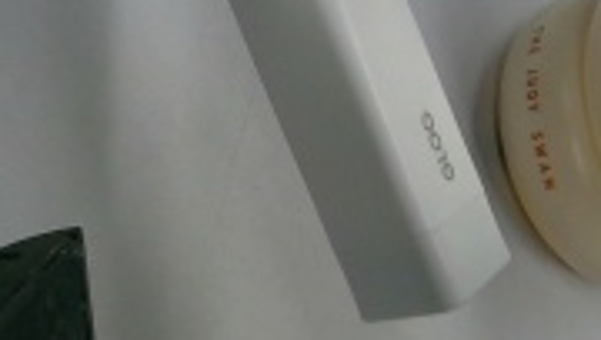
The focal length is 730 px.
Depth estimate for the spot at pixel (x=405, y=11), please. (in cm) Looks like 10.7 cm.
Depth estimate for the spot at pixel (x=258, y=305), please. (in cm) Looks like 16.9 cm.
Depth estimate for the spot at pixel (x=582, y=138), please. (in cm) Looks like 20.4 cm.
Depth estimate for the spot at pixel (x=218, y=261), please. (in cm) Looks like 16.5 cm.
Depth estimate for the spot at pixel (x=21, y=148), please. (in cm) Looks like 14.7 cm.
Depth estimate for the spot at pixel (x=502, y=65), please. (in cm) Looks like 23.4 cm.
